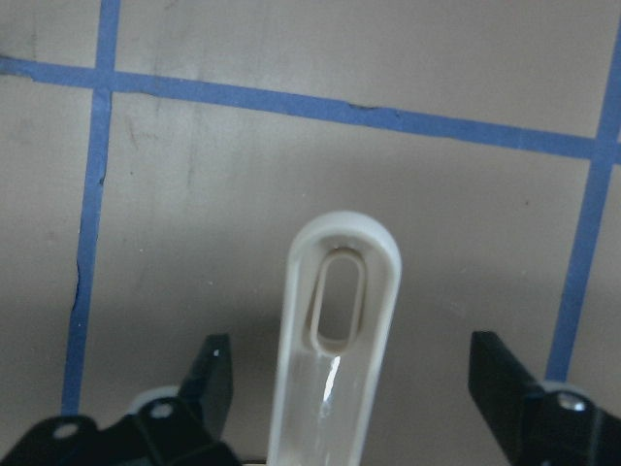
The spot at pixel (x=157, y=98) is at a depth of 22.2 cm.
The spot at pixel (x=167, y=236) is at a depth of 22.7 cm.
Looking through the camera, the spot at pixel (x=398, y=265) is about 21.7 cm away.
The spot at pixel (x=19, y=202) and the spot at pixel (x=167, y=236) are 8.0 cm apart.
The range from the camera to the spot at pixel (x=245, y=104) is 21.8 cm.
From where the picture was taken, the spot at pixel (x=202, y=260) is about 22.6 cm away.
The estimated depth of the spot at pixel (x=265, y=267) from the camera is 22.3 cm.
The depth of the spot at pixel (x=19, y=202) is 23.3 cm.
